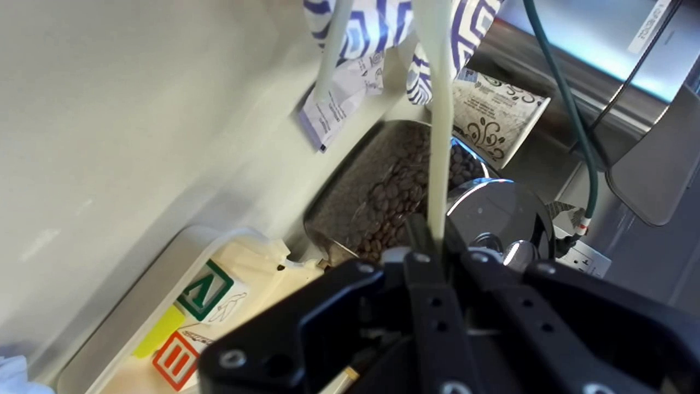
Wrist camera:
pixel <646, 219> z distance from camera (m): 0.506
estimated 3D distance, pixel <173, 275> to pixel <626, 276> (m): 0.662
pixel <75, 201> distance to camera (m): 0.157
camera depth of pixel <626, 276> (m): 0.615
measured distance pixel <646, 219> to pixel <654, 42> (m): 0.211
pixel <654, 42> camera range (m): 0.448
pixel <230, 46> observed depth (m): 0.175
